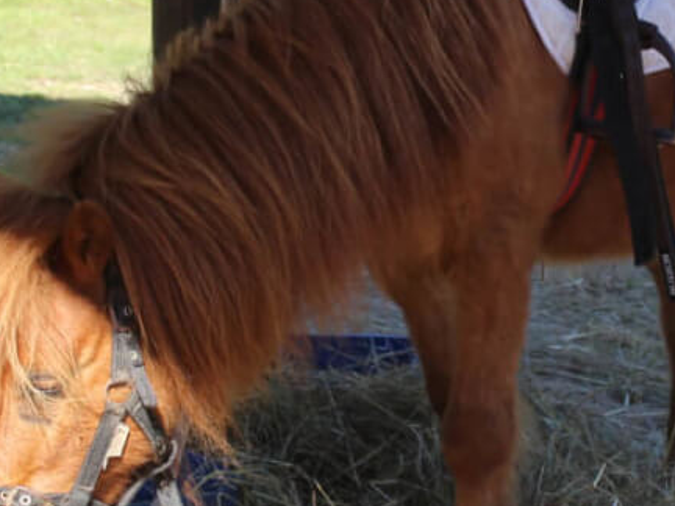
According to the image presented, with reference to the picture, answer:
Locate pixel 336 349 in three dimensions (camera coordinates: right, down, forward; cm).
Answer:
(0, 23, 384)

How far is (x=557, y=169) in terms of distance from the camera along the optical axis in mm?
2834

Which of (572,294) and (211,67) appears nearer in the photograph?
(211,67)

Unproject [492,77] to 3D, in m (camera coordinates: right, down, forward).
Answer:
(0.26, -0.30, 2.67)

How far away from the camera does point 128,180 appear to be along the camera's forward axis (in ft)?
7.91

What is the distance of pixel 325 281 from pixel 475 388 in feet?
1.53

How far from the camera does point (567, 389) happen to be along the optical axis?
13.6 ft

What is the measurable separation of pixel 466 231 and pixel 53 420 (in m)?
0.80

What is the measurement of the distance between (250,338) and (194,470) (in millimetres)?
761

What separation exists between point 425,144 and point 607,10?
41 cm

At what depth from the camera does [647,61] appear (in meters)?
2.92

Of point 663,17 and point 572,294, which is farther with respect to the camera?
point 572,294

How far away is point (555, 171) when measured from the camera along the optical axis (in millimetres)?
2832

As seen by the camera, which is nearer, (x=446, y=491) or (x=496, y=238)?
(x=496, y=238)

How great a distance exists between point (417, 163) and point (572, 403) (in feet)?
5.00

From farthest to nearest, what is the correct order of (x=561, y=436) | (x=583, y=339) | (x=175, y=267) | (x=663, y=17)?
(x=583, y=339), (x=561, y=436), (x=663, y=17), (x=175, y=267)

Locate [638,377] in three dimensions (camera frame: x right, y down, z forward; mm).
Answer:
(816, 338, 4308)

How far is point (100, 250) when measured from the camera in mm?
2334

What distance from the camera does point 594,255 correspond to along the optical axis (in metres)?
3.14

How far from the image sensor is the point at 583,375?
4291 mm

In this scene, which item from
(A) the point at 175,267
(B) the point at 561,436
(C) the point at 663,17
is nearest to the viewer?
(A) the point at 175,267

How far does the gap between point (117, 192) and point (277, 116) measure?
28 cm

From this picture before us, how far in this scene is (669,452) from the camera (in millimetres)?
3732
